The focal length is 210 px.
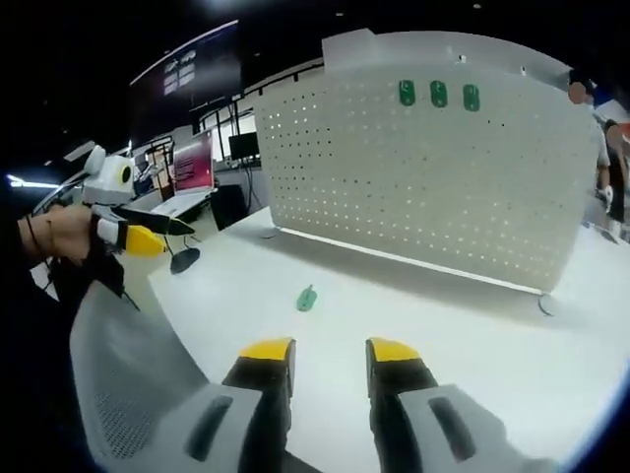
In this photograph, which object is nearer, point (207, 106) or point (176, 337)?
point (176, 337)

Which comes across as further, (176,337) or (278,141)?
(278,141)

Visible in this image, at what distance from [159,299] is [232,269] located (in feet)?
0.656

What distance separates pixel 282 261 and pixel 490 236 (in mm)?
414

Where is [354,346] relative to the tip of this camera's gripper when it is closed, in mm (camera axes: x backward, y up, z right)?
(-124, -83, 25)

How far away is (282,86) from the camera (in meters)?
3.441

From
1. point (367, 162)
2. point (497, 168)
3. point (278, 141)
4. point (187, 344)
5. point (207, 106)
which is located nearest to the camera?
point (497, 168)

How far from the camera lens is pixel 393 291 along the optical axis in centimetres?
33.4

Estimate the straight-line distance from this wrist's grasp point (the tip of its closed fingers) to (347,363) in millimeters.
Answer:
142

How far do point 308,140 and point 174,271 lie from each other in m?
0.459

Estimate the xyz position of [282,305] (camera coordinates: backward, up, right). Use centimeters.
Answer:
(-33.0, -10.6, -7.5)

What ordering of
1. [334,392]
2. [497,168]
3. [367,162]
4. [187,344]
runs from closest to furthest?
[334,392]
[497,168]
[187,344]
[367,162]

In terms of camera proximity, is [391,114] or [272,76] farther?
[272,76]

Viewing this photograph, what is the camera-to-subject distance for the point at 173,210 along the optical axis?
592mm

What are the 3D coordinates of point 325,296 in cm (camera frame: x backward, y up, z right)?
(-34.4, -9.1, -0.3)

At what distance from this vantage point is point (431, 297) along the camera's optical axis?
1.011ft

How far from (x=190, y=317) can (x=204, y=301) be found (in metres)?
0.048

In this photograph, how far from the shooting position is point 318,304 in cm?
32.8

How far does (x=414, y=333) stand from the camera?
0.254 metres

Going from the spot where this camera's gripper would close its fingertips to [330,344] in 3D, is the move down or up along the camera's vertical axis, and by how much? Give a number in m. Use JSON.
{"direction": "down", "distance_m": 0.083}

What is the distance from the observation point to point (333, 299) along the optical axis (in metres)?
0.335

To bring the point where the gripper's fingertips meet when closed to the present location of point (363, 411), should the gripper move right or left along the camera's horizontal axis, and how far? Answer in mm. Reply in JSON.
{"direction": "right", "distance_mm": 29}

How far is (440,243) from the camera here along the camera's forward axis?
337mm

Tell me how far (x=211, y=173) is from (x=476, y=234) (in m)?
0.808

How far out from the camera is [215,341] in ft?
0.866

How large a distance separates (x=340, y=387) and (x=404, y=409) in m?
0.197

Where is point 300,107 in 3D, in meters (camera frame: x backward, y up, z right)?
(-0.358, 0.273, -0.054)
